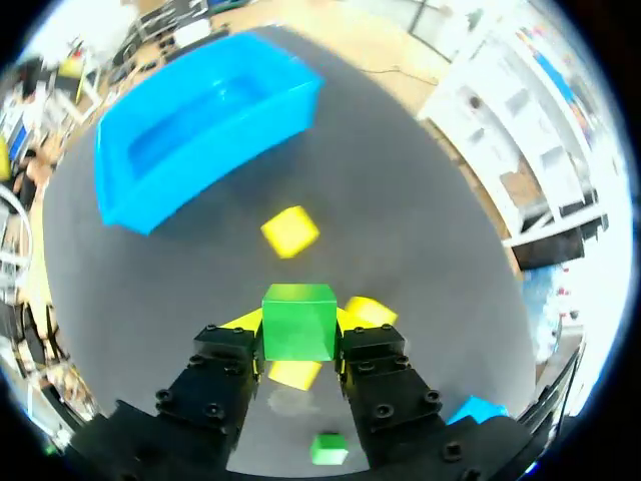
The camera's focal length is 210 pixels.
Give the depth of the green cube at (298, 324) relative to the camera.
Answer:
0.090 m.
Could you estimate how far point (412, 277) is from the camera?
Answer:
0.196 m.
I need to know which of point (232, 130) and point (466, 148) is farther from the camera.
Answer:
Point (466, 148).
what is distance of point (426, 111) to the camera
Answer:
1.081 m.
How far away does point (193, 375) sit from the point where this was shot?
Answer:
0.053 m.
